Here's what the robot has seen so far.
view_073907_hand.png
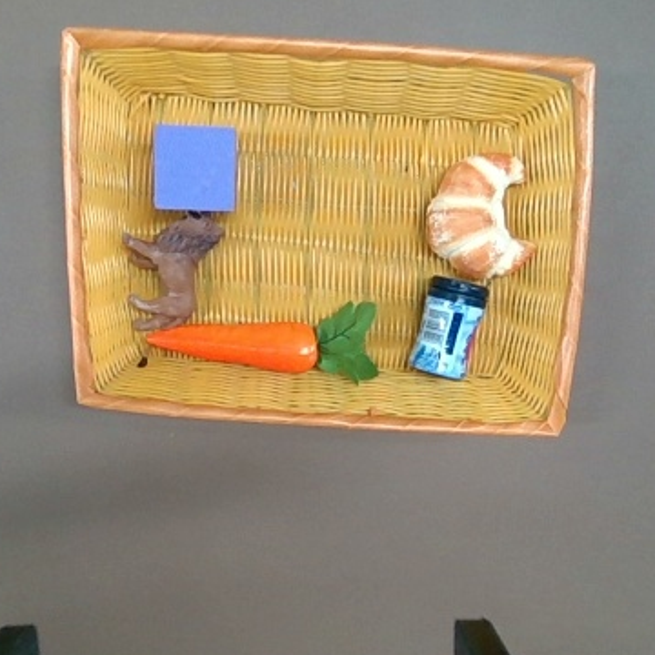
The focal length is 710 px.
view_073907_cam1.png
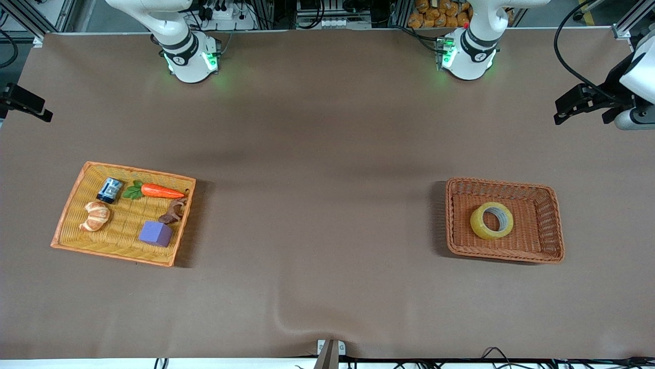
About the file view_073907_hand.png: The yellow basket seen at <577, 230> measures 39.2 cm across.
